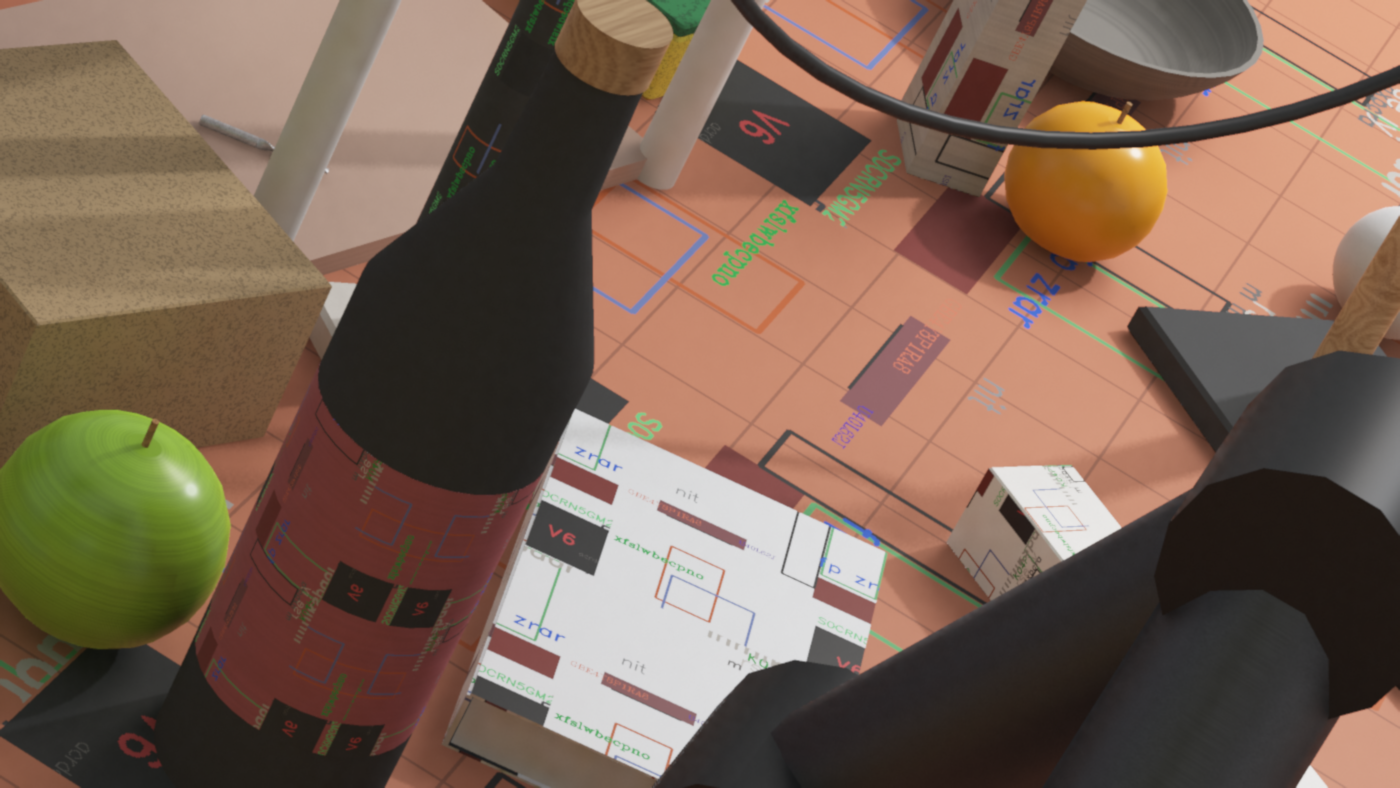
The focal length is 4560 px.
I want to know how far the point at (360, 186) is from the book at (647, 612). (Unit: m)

0.25 m

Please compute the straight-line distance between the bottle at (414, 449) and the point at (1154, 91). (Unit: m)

0.77 m

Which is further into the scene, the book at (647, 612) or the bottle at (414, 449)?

the book

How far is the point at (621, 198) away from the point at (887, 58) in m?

0.23 m

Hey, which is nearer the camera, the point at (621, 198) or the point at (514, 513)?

the point at (514, 513)

